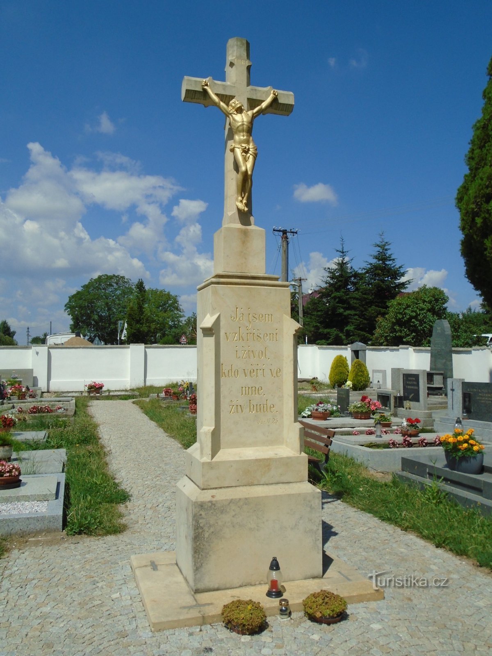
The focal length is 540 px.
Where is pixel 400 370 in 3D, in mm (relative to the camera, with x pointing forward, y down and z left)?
(14992, 1178, -4286)

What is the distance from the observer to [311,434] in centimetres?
864

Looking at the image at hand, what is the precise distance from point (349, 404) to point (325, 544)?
937 cm

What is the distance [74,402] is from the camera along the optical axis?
1770 centimetres

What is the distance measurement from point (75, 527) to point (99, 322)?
65020 mm

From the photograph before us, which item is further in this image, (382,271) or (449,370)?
(382,271)

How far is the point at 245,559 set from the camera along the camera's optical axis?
407 cm

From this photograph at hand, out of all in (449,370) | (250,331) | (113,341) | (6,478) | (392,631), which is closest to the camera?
(392,631)

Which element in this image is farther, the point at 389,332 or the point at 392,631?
the point at 389,332

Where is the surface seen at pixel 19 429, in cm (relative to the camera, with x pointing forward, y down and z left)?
(1206, 226, 506)

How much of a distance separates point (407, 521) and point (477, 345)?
88.6ft

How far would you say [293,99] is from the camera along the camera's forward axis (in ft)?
16.4

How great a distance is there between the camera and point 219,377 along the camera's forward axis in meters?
4.31

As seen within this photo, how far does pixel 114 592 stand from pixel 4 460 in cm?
460

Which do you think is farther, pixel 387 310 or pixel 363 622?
pixel 387 310

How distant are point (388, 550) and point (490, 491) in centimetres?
162

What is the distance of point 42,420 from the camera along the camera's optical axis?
1309 centimetres

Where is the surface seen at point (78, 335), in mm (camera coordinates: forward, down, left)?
(62719, 833, 19405)

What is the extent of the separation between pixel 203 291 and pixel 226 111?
159cm

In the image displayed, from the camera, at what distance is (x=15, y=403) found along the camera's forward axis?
55.8 feet

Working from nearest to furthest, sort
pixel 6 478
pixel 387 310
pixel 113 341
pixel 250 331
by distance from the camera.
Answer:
pixel 250 331, pixel 6 478, pixel 387 310, pixel 113 341

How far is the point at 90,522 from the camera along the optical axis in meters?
5.83

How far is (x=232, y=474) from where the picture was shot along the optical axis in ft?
13.7
